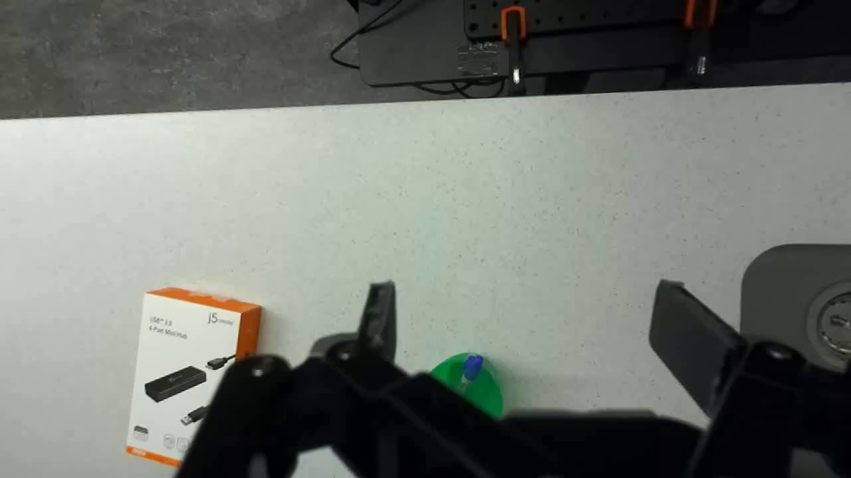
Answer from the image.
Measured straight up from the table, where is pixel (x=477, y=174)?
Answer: approx. 0.0 centimeters
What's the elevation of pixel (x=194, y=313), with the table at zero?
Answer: approx. 4.3 centimeters
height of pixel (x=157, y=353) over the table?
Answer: approx. 4.4 centimeters
